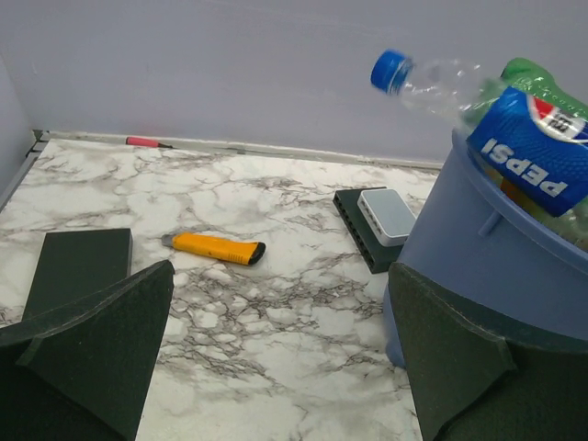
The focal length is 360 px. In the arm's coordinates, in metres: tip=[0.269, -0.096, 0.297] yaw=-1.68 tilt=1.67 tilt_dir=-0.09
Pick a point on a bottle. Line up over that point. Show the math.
Bottle: at (452, 89)
Spot straight below the gripper: below the picture
Offset right in the picture: about 0.116 m
Offset up in the picture: about 0.163 m
Picture right, in the arm's axes = (cos(yaw), sin(yaw)) = (cos(-1.68), sin(-1.68)) = (-0.109, -0.994)
Picture up, in the arm's axes = (-sin(yaw), cos(yaw)) = (0.994, -0.109)
Move = offset right * picture right + offset up * picture up = 0.116 * (-0.109, -0.994) + 0.163 * (0.994, -0.109) = (0.149, -0.133) m
New position = tip + move = (0.269, -0.096) + (0.149, -0.133) = (0.418, -0.229) m
Distance to move = sqrt(0.149^2 + (-0.133)^2) = 0.200 m
Lined up before moving (within 0.02 m)? 0.200 >= 0.02, so no
